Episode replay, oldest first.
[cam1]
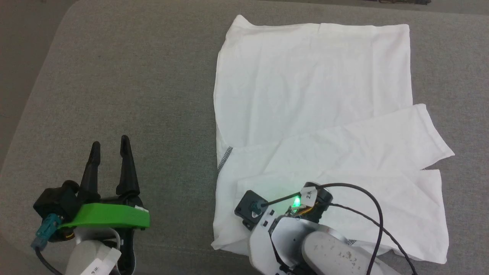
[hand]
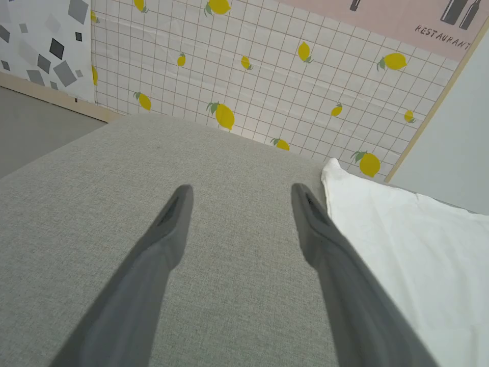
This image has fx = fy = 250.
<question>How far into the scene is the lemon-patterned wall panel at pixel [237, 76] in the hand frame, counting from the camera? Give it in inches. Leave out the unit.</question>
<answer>35.4</answer>
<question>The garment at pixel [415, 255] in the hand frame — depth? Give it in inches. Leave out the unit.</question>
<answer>12.2</answer>
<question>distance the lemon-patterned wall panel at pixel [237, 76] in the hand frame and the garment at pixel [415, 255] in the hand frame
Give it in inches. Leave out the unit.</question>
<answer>31.2</answer>
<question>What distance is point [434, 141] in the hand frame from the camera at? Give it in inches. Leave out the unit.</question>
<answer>41.0</answer>
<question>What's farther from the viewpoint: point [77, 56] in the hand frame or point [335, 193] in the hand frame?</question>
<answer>point [77, 56] in the hand frame</answer>
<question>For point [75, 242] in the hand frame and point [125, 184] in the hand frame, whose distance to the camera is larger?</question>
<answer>point [125, 184] in the hand frame</answer>
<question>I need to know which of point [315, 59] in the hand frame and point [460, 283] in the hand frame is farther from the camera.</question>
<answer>point [315, 59] in the hand frame</answer>
